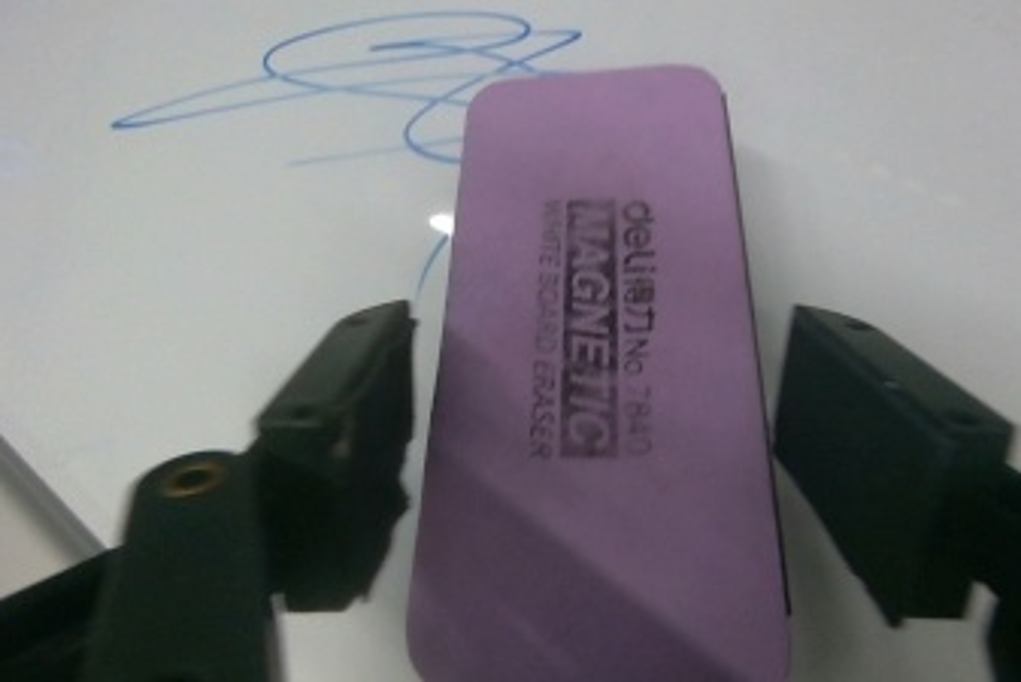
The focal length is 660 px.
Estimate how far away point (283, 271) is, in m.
0.156
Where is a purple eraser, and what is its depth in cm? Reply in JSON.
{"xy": [598, 565], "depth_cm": 7.7}
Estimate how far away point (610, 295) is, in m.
0.086
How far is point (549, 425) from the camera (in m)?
0.083
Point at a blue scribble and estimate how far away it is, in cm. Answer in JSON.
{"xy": [419, 59], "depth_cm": 18.3}
